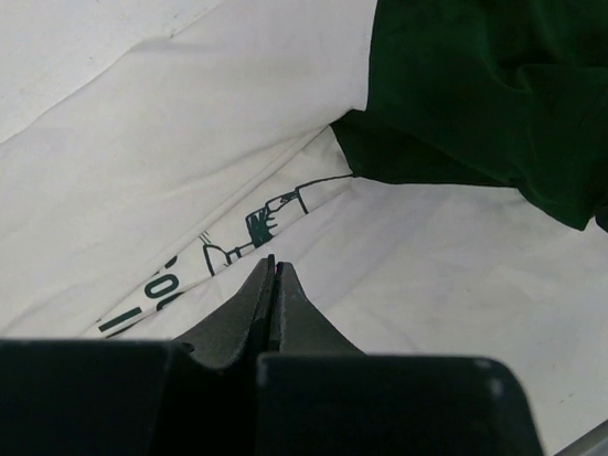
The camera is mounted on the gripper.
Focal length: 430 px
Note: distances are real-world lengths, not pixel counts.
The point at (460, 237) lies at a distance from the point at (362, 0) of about 15 centimeters.
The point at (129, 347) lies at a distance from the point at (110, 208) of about 25 centimeters.
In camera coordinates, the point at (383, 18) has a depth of 23 centimeters.
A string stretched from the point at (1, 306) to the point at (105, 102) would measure 14 centimeters.
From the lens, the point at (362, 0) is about 23 centimeters away.
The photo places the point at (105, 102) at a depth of 25 centimeters.
